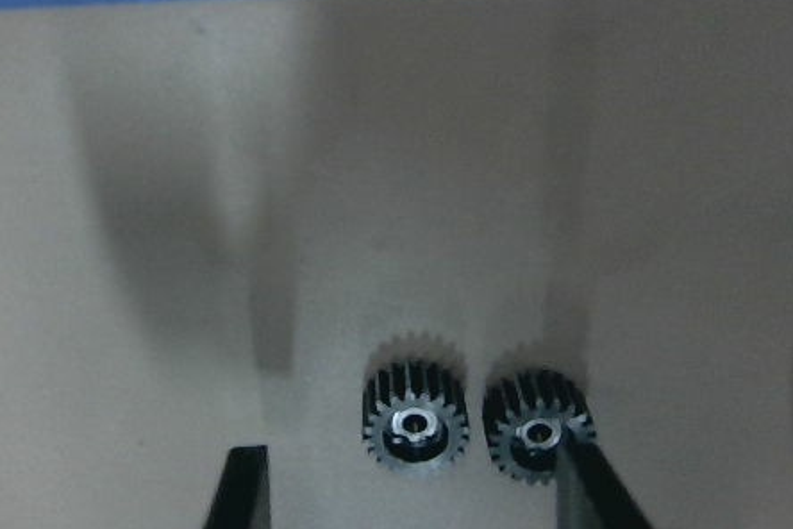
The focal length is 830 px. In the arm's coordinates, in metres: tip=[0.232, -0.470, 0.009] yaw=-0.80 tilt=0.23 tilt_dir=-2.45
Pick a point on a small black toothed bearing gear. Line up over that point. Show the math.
Small black toothed bearing gear: at (417, 424)
Where the gripper would land: (409, 453)
Gap right in the picture ≈ 0.001 m
Gap up in the picture ≈ 0.004 m
Picture right, in the arm's axes = (cos(yaw), sin(yaw)) = (cos(-0.80), sin(-0.80)) = (0.697, -0.717)
Picture up, in the arm's axes = (-sin(yaw), cos(yaw)) = (0.717, 0.697)
Move = gap right × picture right + gap up × picture up = 0.001 × (0.697, -0.717) + 0.004 × (0.717, 0.697) = (0.004, 0.002) m
Target = tip + move = (0.232, -0.470) + (0.004, 0.002) = (0.236, -0.468) m
Length of the move = √(0.004² + 0.002²) = 0.004 m
Lined up before moving (within 0.02 m)? 0.004 < 0.02, so yes
